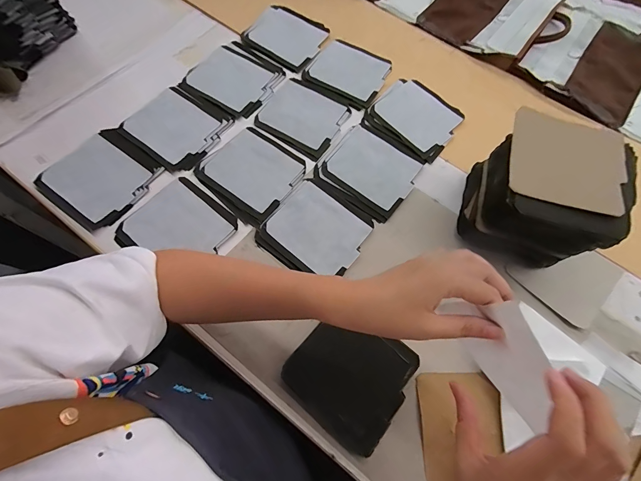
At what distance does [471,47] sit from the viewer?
636 millimetres

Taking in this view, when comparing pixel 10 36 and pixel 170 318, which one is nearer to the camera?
pixel 170 318

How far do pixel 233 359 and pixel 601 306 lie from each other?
50.9 centimetres

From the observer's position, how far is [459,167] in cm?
54.4

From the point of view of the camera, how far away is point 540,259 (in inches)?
17.91

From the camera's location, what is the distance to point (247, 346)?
16.81 inches

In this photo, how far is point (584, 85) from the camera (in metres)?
0.594

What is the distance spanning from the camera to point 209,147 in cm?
53.6

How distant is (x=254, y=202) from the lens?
0.501m

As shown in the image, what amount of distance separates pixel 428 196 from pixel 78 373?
1.561 feet

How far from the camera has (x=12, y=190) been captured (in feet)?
2.620

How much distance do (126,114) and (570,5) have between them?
2.897 ft

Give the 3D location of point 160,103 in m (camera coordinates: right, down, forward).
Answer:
(-0.274, -0.233, 0.560)

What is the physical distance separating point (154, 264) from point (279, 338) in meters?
0.188

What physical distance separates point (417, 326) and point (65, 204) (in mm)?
511

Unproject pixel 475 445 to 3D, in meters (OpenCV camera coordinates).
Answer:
(0.118, 0.156, 0.250)

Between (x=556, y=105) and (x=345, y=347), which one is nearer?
(x=345, y=347)

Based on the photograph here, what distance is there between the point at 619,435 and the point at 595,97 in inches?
24.55

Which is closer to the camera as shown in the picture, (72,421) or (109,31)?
(72,421)

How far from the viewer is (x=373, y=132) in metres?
0.564

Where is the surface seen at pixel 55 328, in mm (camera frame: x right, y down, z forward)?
(-187, 62, 232)

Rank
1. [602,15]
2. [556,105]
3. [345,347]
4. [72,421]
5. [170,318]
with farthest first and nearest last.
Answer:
1. [602,15]
2. [556,105]
3. [345,347]
4. [170,318]
5. [72,421]

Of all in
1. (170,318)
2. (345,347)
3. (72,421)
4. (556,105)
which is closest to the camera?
(72,421)
